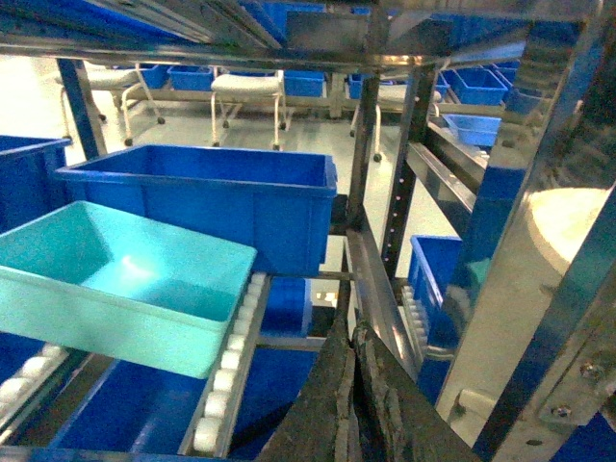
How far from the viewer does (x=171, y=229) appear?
67.2 cm

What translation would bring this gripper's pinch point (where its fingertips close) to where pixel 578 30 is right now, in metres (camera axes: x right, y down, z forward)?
(0.079, -0.094, 0.028)

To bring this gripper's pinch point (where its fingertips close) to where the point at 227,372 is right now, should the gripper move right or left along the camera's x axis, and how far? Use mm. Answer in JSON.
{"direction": "left", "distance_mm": 116}

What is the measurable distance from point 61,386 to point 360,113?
2.543 feet

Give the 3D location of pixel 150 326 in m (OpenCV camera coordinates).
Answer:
(-0.200, 0.104, 0.468)

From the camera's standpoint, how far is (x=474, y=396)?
0.230 meters

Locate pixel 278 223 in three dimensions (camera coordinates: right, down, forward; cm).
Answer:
(-6.6, -3.0, 68.8)

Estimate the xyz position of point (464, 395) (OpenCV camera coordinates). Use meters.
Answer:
(0.088, 0.092, 0.230)

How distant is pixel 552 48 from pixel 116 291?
0.672 m

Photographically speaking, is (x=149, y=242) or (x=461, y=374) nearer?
(x=461, y=374)

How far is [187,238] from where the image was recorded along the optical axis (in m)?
0.675

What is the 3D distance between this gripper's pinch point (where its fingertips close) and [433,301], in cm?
87.2

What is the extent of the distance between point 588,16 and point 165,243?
664 millimetres

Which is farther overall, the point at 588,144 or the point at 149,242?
the point at 149,242

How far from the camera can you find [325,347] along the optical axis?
0.279ft

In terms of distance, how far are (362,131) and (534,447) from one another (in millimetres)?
742

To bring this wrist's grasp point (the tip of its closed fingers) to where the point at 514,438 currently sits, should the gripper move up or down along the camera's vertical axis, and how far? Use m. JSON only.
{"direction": "down", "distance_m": 0.139}

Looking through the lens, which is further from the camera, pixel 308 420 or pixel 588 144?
pixel 588 144

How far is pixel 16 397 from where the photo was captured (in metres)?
0.425

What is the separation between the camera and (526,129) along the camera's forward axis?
0.158m

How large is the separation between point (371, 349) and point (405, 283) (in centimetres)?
107.1

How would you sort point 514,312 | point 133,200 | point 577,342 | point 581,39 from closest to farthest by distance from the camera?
point 581,39
point 514,312
point 577,342
point 133,200

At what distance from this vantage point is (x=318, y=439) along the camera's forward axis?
0.204 ft

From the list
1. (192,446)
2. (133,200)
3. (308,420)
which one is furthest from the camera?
(133,200)

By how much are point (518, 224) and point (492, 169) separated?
3.2 centimetres

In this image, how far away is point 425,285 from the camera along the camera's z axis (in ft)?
3.280

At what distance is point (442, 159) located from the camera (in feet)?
2.537
